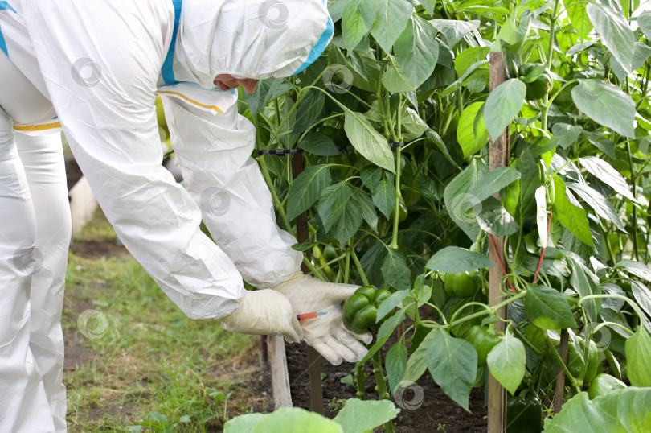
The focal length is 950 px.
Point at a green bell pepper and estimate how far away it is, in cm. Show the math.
Location: (363, 308)
Edges: (349, 328), (382, 289)
Apparent span = √((382 − 349)² + (328 − 289)²) = 51 px
True span ≈ 9.0 cm
Distance from the camera = focal length × true span / apparent span = 950 × 9.0 / 51 = 167.6 cm
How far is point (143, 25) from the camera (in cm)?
155.8
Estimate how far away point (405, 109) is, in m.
1.776
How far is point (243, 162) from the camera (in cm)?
180.5
